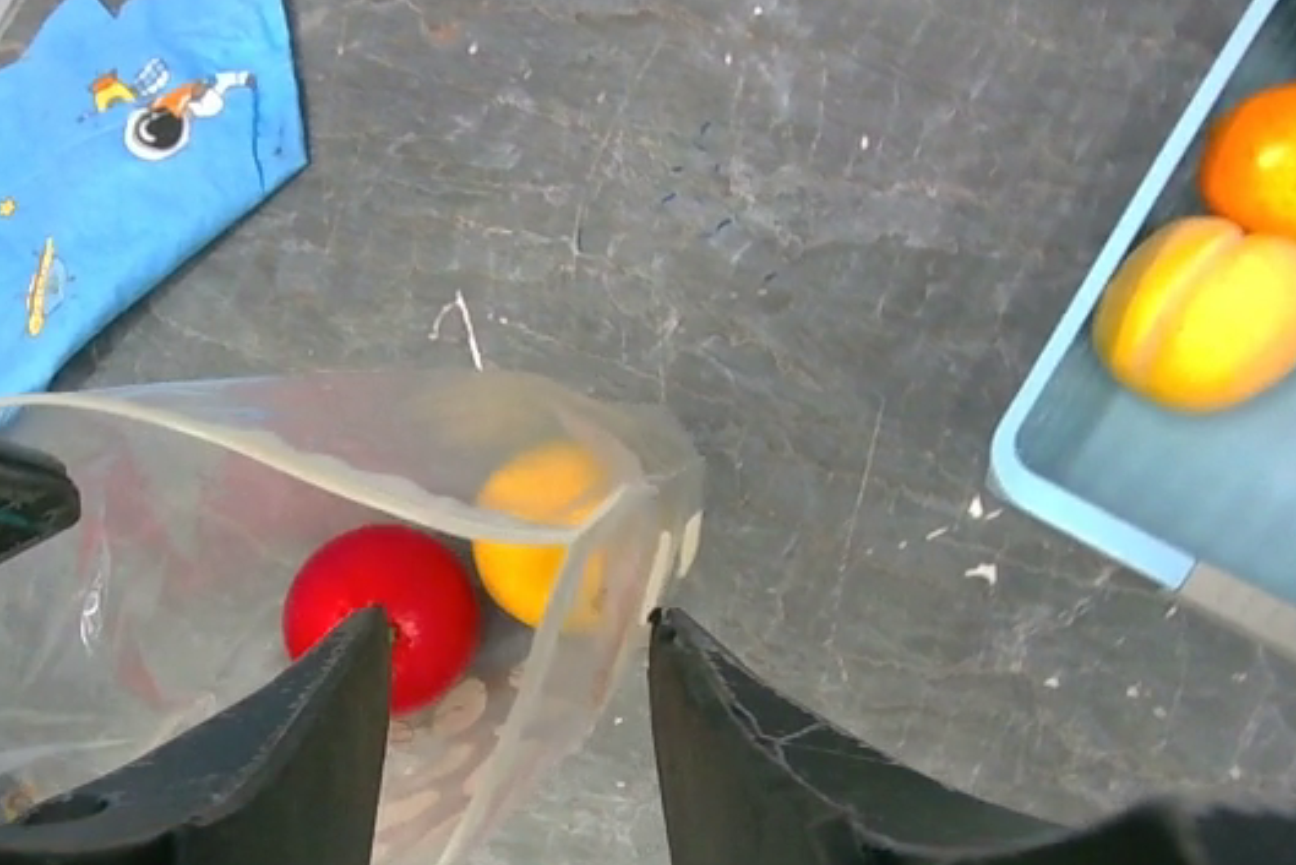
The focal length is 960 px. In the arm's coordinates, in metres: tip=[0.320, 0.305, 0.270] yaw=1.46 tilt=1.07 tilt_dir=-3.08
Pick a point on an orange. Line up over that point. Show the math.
Orange: pixel (1255, 172)
Spot straight below the gripper: (707, 643)
Offset right in the picture ~ 0.186 m
Offset up in the picture ~ 0.147 m
Picture right, in the arm's axes = (cos(yaw), sin(yaw)) = (cos(1.46), sin(1.46)) = (0.111, 0.994)
Picture up, in the arm's axes = (-sin(yaw), cos(yaw)) = (-0.994, 0.111)
Move = offset right * picture right + offset up * picture up = 0.186 * (0.111, 0.994) + 0.147 * (-0.994, 0.111) = (-0.125, 0.201) m
Target = tip + move = (0.320, 0.305) + (-0.125, 0.201) = (0.195, 0.506) m
Length of the move = sqrt((-0.125)**2 + 0.201**2) = 0.237 m
Already lined up (within 0.02 m)? 0.237 >= 0.02, so no
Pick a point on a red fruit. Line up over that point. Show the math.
Red fruit: pixel (395, 569)
Spot straight below the gripper: (707, 643)
Offset right in the picture ~ -0.101 m
Offset up in the picture ~ 0.026 m
Picture right, in the arm's axes = (cos(yaw), sin(yaw)) = (cos(1.46), sin(1.46)) = (0.111, 0.994)
Picture up, in the arm's axes = (-sin(yaw), cos(yaw)) = (-0.994, 0.111)
Move = offset right * picture right + offset up * picture up = -0.101 * (0.111, 0.994) + 0.026 * (-0.994, 0.111) = (-0.037, -0.098) m
Target = tip + move = (0.320, 0.305) + (-0.037, -0.098) = (0.283, 0.207) m
Length of the move = sqrt((-0.037)**2 + (-0.098)**2) = 0.105 m
Already lined up (within 0.02 m)? 0.105 >= 0.02, so no
